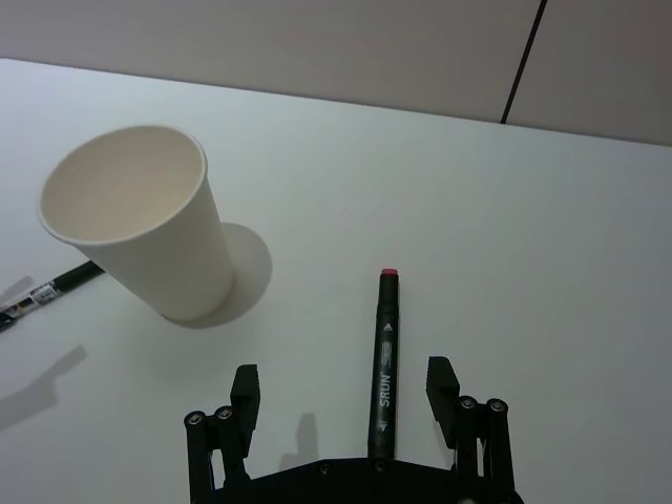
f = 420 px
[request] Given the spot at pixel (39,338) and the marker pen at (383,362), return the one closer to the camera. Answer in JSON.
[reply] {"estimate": "marker pen at (383,362)"}
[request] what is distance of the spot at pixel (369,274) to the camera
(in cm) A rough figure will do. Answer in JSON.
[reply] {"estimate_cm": 31}
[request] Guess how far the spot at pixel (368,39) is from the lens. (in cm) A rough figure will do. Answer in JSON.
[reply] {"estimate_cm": 37}
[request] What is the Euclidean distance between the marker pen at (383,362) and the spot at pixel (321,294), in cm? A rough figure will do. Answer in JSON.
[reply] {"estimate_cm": 7}
